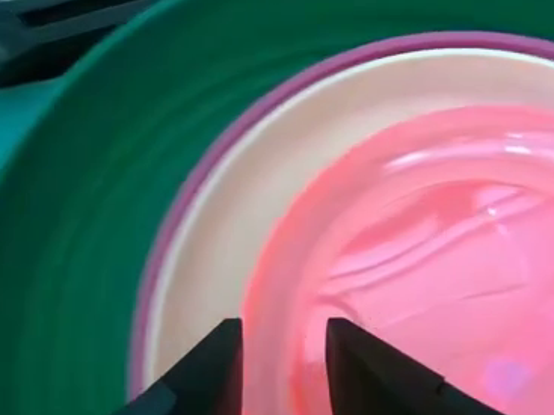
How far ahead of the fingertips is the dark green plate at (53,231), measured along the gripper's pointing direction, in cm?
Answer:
approx. 4.9 centimetres
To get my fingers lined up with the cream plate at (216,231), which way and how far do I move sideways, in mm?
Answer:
left: 16 millimetres
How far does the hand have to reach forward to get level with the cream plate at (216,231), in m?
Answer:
approx. 0.042 metres
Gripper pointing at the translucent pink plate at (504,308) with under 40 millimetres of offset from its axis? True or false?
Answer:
false
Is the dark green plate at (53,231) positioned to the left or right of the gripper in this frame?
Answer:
left
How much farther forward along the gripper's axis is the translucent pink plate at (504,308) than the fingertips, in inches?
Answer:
approx. 1.4 inches
